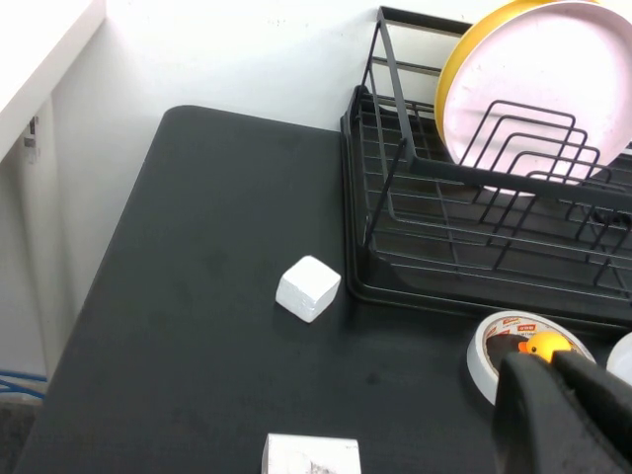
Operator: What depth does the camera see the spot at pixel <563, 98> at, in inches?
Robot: 23.7
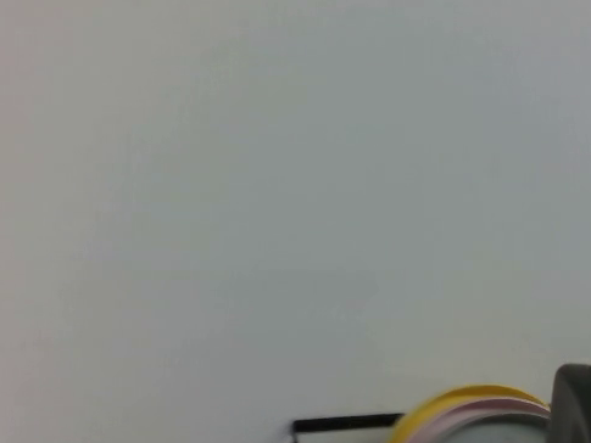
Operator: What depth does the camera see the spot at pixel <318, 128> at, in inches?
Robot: 25.8
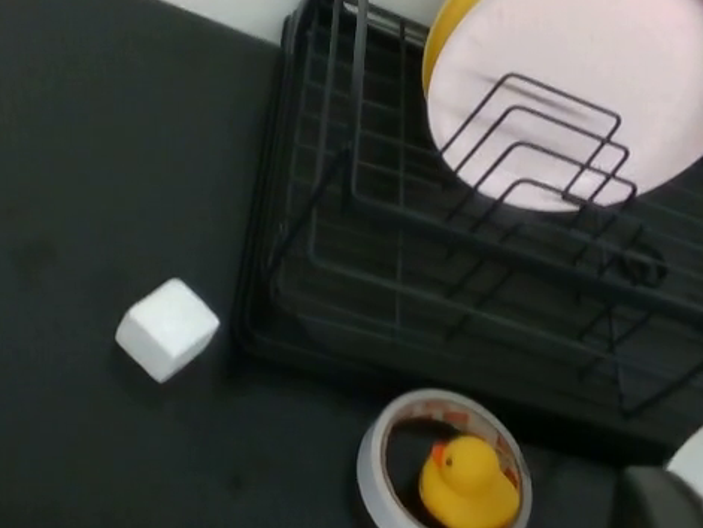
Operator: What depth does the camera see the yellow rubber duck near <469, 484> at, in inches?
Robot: 18.0
